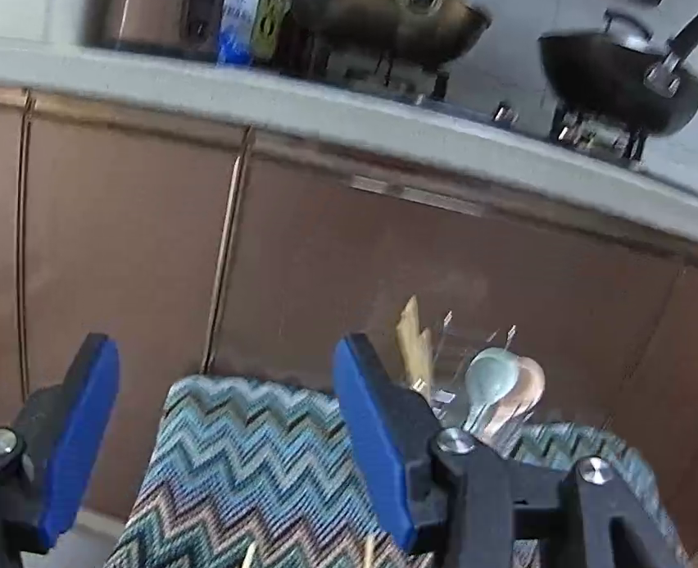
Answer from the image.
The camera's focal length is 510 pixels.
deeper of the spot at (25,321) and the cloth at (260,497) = spot at (25,321)
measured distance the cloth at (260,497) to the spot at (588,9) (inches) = 44.6
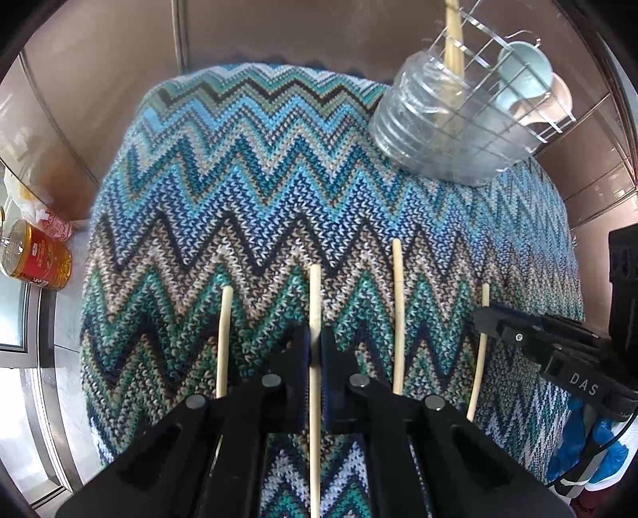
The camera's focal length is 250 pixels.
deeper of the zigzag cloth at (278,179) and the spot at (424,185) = spot at (424,185)
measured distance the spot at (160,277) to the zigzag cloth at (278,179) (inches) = 3.7
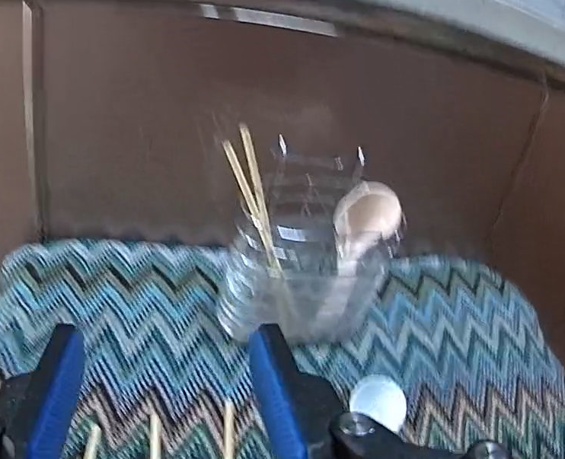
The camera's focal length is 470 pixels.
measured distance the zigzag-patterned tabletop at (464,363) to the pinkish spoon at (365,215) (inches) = 7.7
